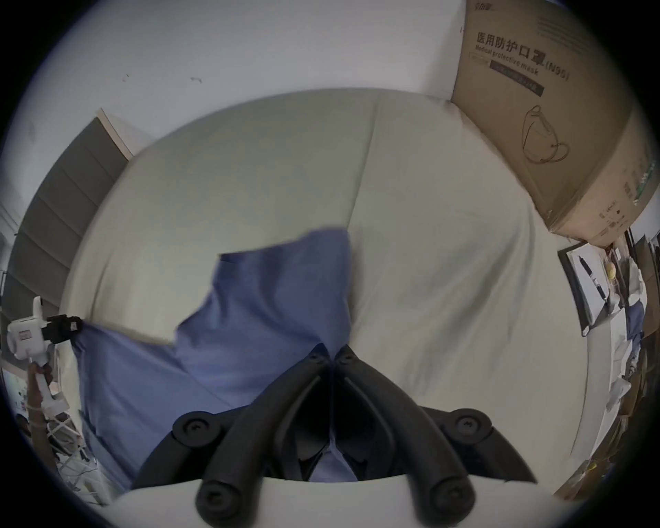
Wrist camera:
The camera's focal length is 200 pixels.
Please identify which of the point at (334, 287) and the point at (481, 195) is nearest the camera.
the point at (334, 287)
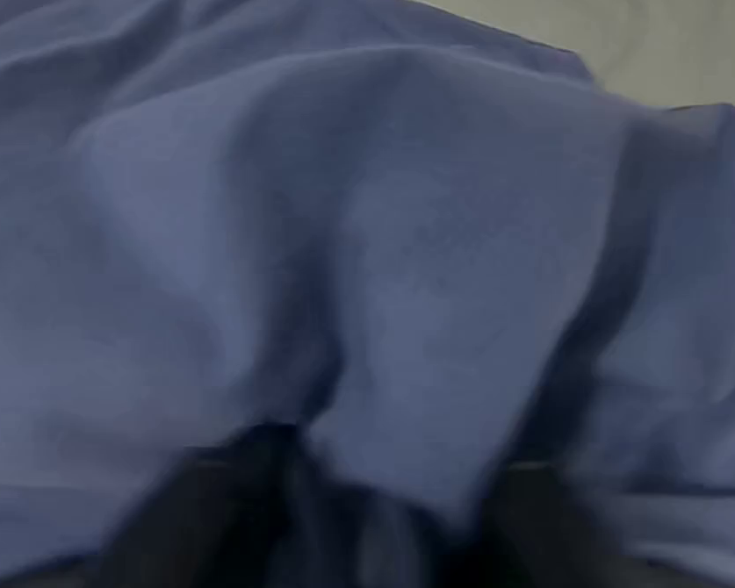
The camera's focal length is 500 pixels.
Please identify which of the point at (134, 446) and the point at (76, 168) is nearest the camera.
the point at (134, 446)
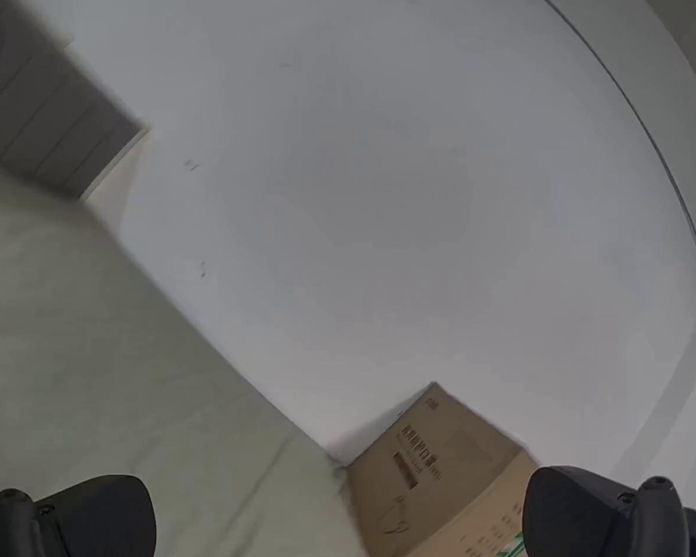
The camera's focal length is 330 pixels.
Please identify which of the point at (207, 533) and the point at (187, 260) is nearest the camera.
the point at (207, 533)
